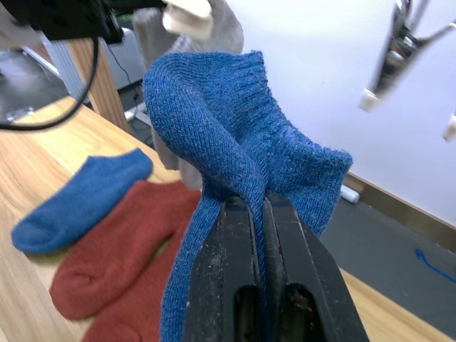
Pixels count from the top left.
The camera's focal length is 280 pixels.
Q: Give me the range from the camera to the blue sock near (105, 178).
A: It's about 35.5 cm away.
